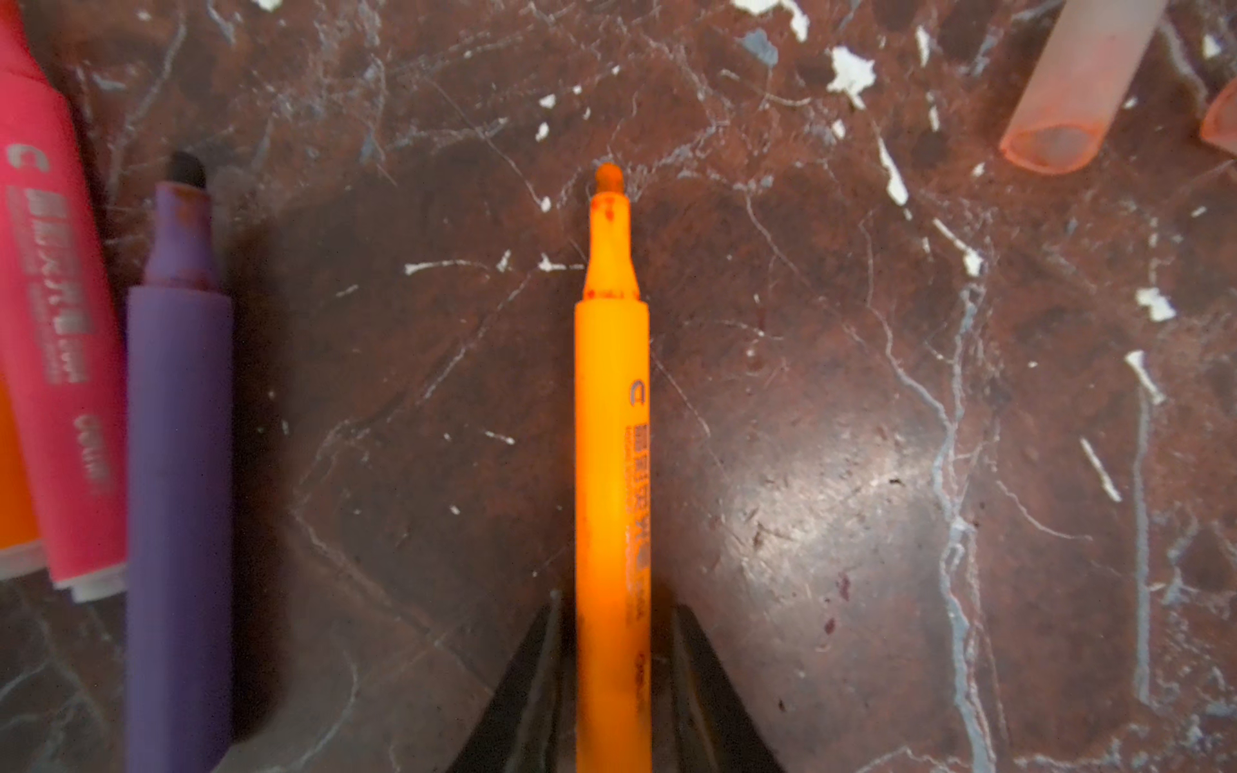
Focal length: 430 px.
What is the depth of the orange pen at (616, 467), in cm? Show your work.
Real size ≈ 1.5 cm
Edge pixels: (575, 468), (651, 467)
Apparent size = √((651 − 575)² + (468 − 467)²) = 76 px
Distance from the camera = focal length × real size ÷ apparent size = 430 × 1.5 ÷ 76 = 8.5 cm
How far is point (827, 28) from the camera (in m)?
0.09
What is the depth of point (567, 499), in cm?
9.7
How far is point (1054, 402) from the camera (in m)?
0.10
